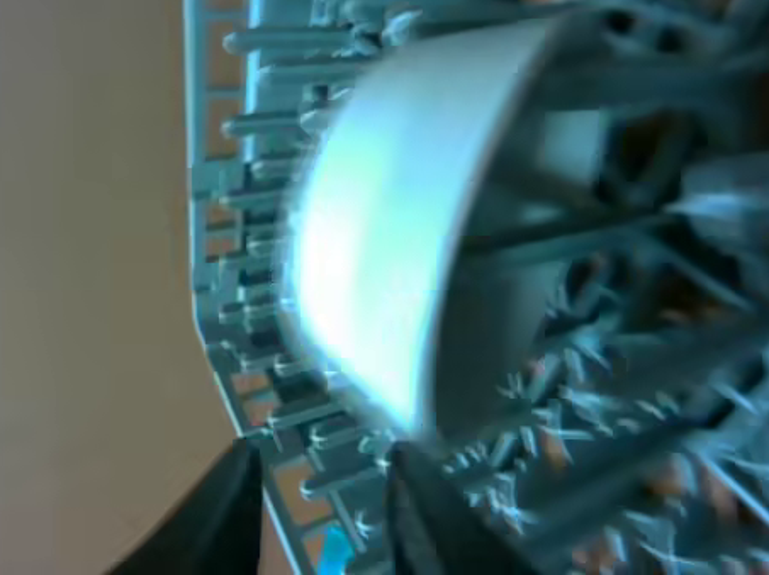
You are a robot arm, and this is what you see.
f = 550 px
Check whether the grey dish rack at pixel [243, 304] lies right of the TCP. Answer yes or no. No.
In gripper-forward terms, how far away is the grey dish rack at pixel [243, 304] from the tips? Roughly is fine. 36 cm.
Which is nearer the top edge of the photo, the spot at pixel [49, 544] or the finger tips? The finger tips.
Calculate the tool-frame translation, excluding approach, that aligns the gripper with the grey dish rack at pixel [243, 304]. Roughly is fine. Left 7 cm / down 16 cm.
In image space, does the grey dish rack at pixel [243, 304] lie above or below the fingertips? Above.
